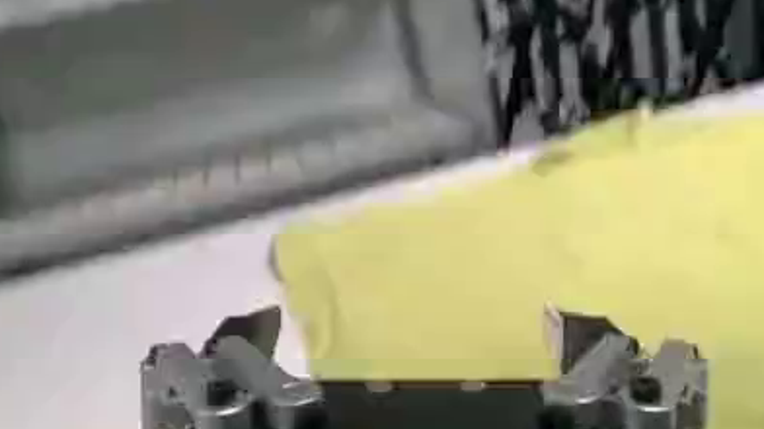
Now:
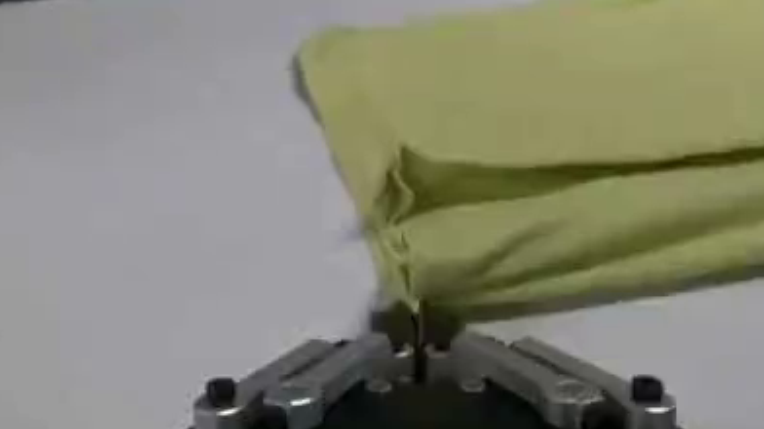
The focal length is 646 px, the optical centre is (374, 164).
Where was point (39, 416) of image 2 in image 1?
out of view
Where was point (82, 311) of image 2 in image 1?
out of view
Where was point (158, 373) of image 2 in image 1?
out of view
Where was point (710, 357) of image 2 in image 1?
out of view
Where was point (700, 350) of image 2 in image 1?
out of view
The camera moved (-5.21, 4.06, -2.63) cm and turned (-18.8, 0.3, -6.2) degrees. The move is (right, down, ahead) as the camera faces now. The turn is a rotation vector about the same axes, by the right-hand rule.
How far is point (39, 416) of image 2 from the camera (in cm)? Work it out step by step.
Match in image 1: out of view, so can't triangulate
Depth by eye ≈ 21.7 cm
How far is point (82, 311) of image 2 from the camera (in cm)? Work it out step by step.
Match in image 1: out of view, so can't triangulate
Depth by eye ≈ 26.0 cm
